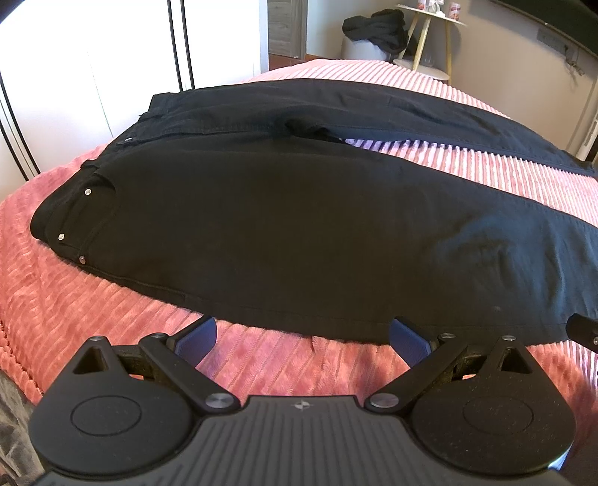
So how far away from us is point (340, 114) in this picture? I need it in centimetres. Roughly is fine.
42 cm
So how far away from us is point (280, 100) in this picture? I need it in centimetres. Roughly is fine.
48 cm
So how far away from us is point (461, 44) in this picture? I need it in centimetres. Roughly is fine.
131 cm
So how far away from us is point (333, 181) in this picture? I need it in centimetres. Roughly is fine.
34 cm
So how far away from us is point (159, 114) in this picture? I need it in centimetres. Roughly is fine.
53 cm
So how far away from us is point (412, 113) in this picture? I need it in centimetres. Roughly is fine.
47 cm
